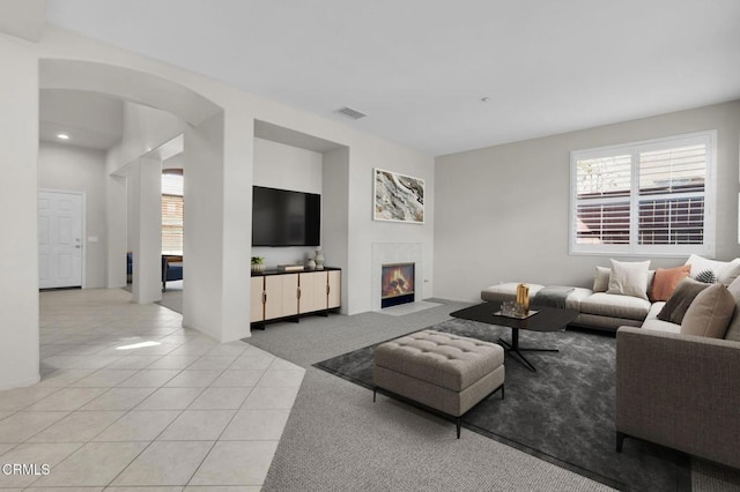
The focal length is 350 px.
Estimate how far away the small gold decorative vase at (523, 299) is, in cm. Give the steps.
Edges: (522, 283), (522, 315)
Actual size ~ 29.7 cm
Size in the image = 315 - 283 = 32 px
Depth = focal length * actual size / size in the image = 350 * 29.7 / 32 = 324.8 cm
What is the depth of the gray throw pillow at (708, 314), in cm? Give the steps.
Edges: (715, 283), (715, 338)
Actual size ~ 30.3 cm
Size in the image = 338 - 283 = 55 px
Depth = focal length * actual size / size in the image = 350 * 30.3 / 55 = 192.8 cm
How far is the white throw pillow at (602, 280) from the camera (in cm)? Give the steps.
Edges: (603, 266), (599, 292)
Actual size ~ 34.7 cm
Size in the image = sqrt((603 - 599)**2 + (292 - 266)**2) = 26 px
Depth = focal length * actual size / size in the image = 350 * 34.7 / 26 = 467.1 cm
